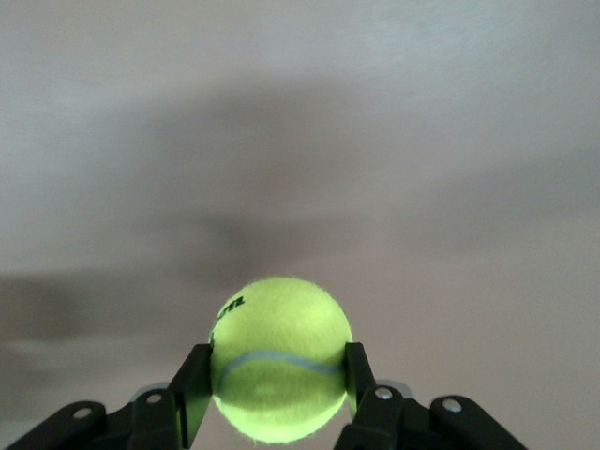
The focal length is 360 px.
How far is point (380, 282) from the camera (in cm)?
32.2
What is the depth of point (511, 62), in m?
0.247
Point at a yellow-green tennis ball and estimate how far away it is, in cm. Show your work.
Position in the image: (279, 335)
Endpoints: (211, 360), (343, 360)
Apparent size = 343 - 211 = 132 px
Actual size ~ 5.2 cm
Distance = focal length * actual size / apparent size = 360 * 5.2 / 132 = 14.2 cm
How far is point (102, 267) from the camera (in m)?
0.343
